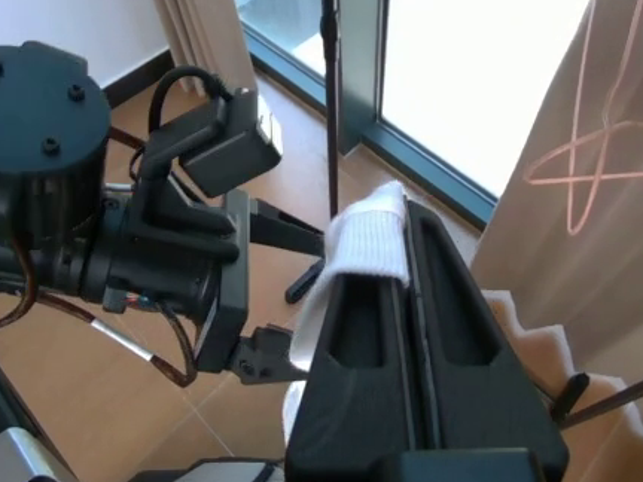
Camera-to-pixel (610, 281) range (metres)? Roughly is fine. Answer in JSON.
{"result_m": 1.0}
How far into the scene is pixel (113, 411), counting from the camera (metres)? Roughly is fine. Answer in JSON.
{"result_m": 1.3}
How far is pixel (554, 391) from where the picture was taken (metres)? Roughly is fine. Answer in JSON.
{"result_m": 1.3}
